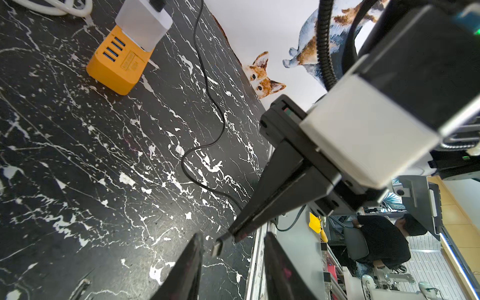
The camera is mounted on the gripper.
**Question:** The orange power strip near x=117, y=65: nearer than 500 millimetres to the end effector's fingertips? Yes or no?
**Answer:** yes

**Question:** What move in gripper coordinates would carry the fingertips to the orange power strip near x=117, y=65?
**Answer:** 144 millimetres to the left, 78 millimetres up and 164 millimetres forward

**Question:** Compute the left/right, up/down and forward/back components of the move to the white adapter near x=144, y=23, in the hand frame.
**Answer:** 116 millimetres to the left, 122 millimetres up and 197 millimetres forward

